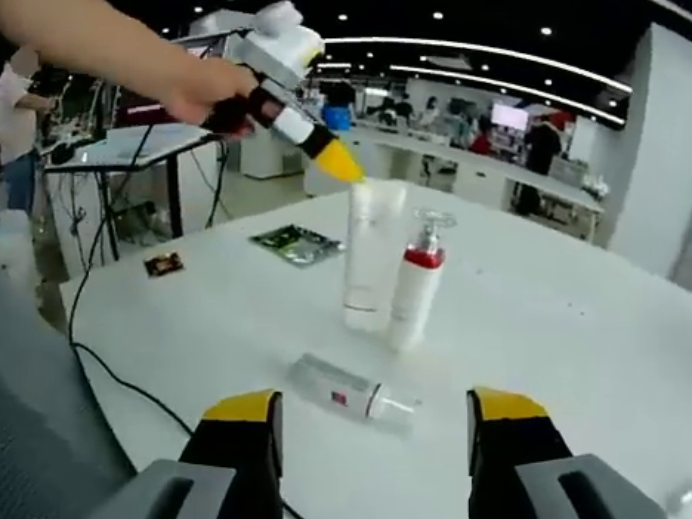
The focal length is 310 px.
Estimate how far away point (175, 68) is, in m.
0.186
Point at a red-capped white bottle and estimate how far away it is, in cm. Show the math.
Position in the image: (423, 259)
Endpoints: (398, 275), (438, 286)
Apparent size = sqrt((438 - 398)**2 + (286 - 275)**2) = 41 px
Actual size ~ 4.3 cm
Depth = focal length * actual size / apparent size = 310 * 4.3 / 41 = 32.5 cm
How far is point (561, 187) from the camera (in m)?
2.449
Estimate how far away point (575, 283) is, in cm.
60.7
